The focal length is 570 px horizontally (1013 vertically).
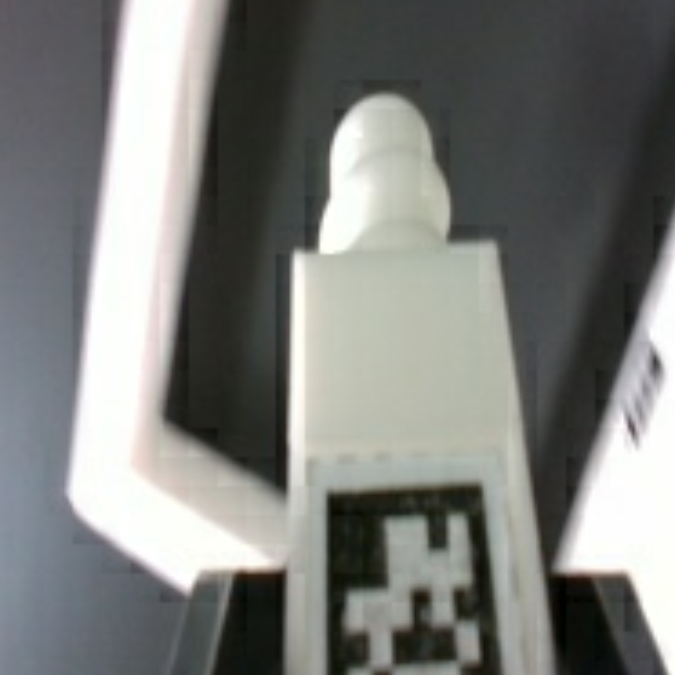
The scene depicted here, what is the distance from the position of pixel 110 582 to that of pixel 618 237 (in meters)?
0.252

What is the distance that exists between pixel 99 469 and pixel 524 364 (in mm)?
195

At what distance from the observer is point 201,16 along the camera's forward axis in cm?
23.2

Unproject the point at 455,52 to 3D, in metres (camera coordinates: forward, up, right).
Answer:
(0.213, 0.061, 0.045)

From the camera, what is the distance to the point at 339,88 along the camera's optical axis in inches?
8.95

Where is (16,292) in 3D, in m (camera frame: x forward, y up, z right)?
(0.278, 0.012, -0.150)

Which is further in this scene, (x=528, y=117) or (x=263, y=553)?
(x=263, y=553)

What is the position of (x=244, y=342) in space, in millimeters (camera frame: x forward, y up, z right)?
(256, -1, -41)

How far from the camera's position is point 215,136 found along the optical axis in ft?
0.794

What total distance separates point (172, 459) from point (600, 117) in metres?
0.201

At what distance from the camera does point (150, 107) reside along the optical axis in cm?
23.8

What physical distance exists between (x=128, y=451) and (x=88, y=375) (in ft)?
0.087

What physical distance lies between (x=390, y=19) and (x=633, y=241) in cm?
10.4

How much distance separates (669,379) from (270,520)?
17.0cm

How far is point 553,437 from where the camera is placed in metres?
0.230

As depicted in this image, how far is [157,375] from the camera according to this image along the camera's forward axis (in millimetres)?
267

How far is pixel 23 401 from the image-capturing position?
289 mm

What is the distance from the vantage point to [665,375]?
8.48 inches

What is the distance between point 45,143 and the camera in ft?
0.858

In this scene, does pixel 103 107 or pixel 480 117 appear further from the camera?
pixel 103 107
